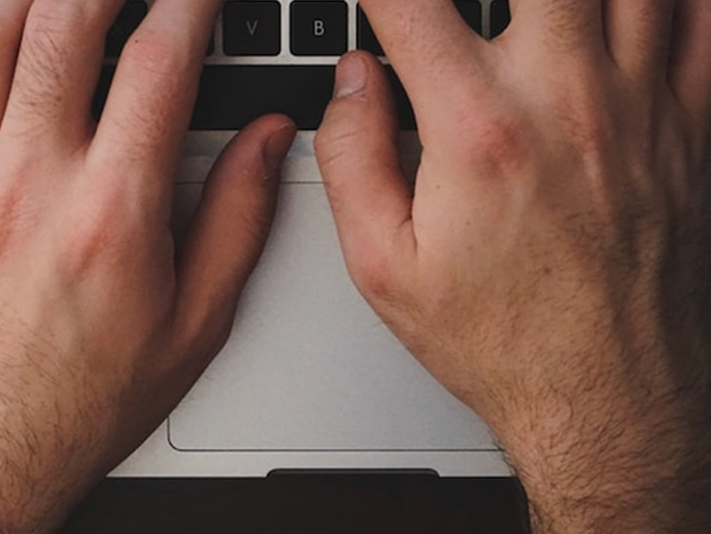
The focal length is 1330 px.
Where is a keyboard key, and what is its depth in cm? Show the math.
Pixel: (262, 95)
Endpoints: (197, 100), (333, 88)
Size in the image = √((333 - 197)² + (100 - 88)²) = 137 px
Actual size ≈ 3.8 cm
Depth = focal length · actual size / size in the image = 1330 · 3.8 / 137 = 36.9 cm
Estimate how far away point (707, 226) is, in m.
0.378
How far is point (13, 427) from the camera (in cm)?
37.1
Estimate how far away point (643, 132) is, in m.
0.371
